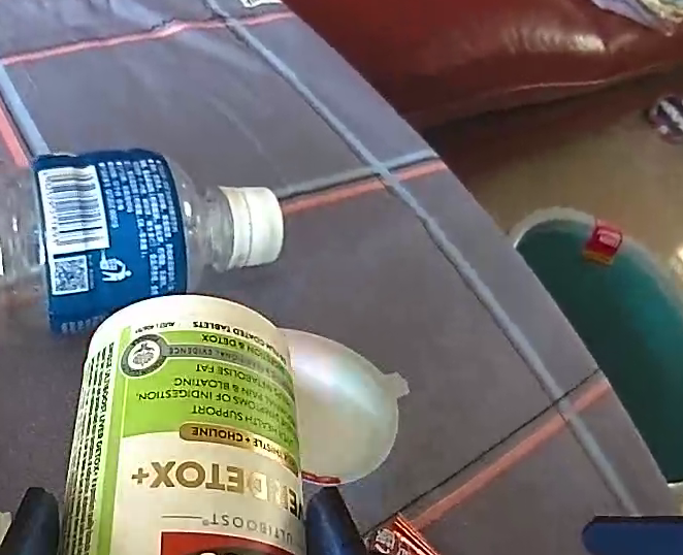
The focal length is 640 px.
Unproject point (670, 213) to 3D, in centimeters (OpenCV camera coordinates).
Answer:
(88.9, -18.8, 153.3)

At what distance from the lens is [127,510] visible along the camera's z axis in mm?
97

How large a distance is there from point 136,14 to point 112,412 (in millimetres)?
338

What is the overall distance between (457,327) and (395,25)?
471 millimetres

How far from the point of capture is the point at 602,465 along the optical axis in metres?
0.272

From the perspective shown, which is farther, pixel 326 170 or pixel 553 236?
pixel 553 236

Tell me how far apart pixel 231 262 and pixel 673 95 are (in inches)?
79.30

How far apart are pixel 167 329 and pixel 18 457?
0.104 meters

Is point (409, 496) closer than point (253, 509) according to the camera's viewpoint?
No

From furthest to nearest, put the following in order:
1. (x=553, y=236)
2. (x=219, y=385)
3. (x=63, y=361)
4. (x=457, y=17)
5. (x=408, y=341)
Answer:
(x=457, y=17) → (x=553, y=236) → (x=408, y=341) → (x=63, y=361) → (x=219, y=385)

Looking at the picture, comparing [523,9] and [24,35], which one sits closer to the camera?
[24,35]

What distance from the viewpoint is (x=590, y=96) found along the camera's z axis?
3.609 ft

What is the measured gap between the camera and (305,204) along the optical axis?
1.003 ft

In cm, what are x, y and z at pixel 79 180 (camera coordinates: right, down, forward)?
(-8.0, -3.2, 18.6)

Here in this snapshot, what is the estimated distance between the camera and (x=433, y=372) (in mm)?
268

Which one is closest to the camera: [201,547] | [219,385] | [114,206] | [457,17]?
[201,547]

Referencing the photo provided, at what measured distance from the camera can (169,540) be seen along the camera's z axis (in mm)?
93

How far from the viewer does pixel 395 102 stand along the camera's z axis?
25.28 inches

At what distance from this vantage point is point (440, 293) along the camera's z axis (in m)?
0.299

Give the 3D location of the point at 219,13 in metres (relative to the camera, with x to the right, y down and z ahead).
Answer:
(-0.074, -0.181, 0.404)

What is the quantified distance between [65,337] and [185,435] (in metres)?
0.133

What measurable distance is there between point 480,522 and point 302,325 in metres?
0.107

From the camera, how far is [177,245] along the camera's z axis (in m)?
0.197
